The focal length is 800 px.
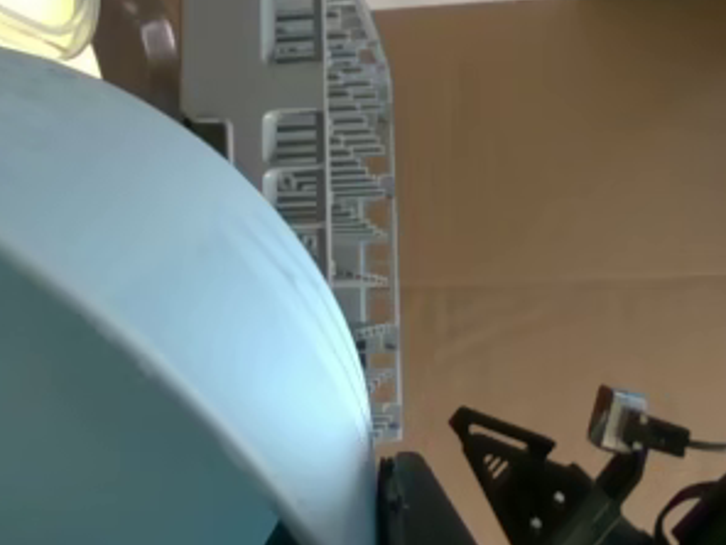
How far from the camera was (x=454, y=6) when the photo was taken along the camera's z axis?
112.3cm

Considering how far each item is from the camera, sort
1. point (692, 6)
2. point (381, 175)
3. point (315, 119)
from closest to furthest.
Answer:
point (315, 119), point (381, 175), point (692, 6)

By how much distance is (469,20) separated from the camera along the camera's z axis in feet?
3.676

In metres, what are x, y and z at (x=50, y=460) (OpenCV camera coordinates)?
(-0.057, 0.034, 0.147)

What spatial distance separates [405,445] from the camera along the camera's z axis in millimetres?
1120

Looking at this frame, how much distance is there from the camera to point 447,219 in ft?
3.674

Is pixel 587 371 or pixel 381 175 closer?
pixel 381 175

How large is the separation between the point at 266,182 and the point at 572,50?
0.713m

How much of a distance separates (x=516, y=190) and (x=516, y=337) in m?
0.203

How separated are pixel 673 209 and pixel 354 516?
3.566 feet

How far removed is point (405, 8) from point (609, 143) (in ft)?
1.141

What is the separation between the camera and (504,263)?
1107 millimetres

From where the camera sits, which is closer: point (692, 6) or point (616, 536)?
point (616, 536)

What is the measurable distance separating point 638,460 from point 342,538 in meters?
0.513

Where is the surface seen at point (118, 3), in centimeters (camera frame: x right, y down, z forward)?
(-13.6, -15.0, 43.3)

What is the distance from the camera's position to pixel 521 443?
0.589 metres

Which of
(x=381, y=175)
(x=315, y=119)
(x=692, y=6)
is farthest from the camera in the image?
(x=692, y=6)

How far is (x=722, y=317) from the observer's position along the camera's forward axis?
1.060m

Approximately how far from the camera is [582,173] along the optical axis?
1091 mm

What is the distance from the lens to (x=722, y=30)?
1063 millimetres

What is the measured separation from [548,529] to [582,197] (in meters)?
0.675

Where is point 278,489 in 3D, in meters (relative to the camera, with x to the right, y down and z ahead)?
(-0.007, 0.017, 0.066)

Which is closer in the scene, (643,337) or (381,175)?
(381,175)
